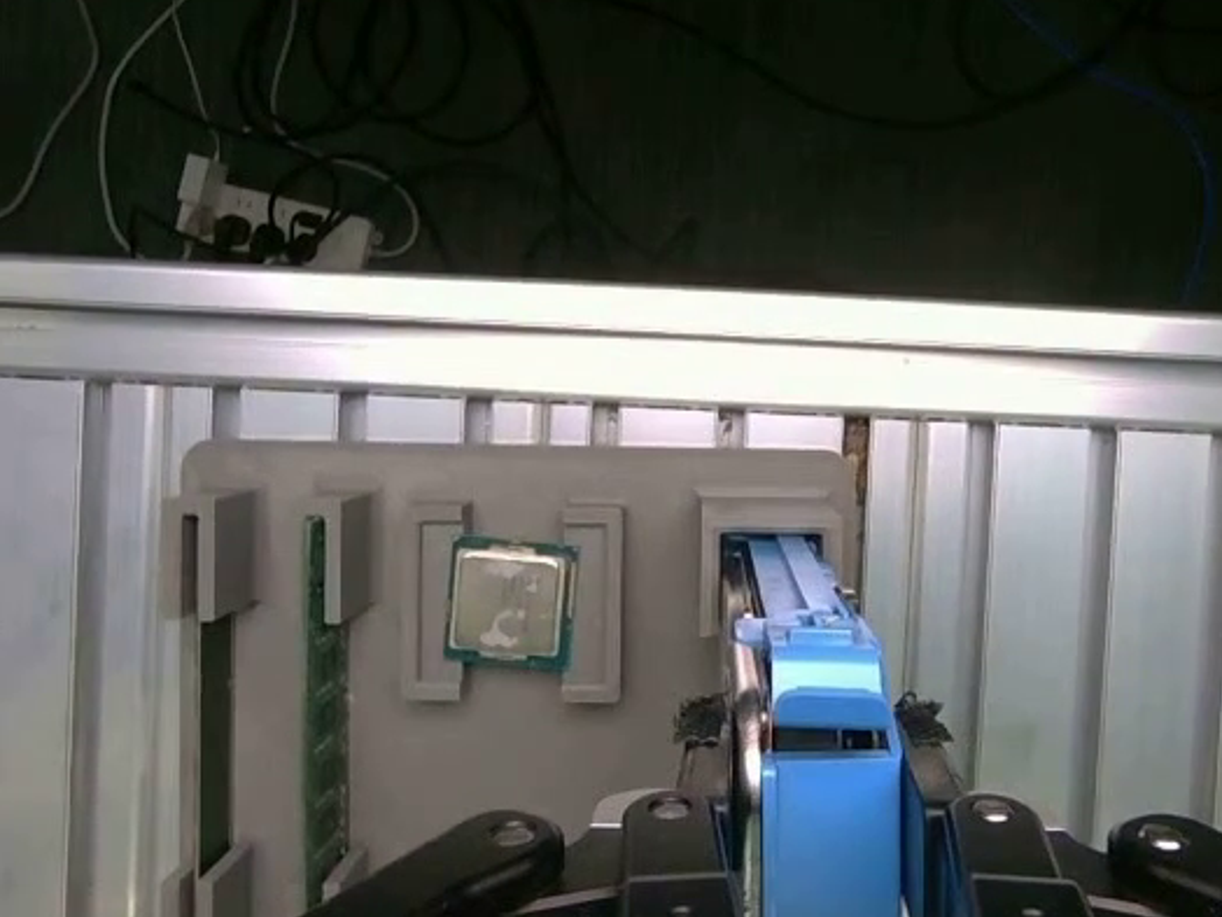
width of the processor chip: 3.6 cm
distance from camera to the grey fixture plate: 28.2 cm
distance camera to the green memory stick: 26.4 cm
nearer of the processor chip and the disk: The disk
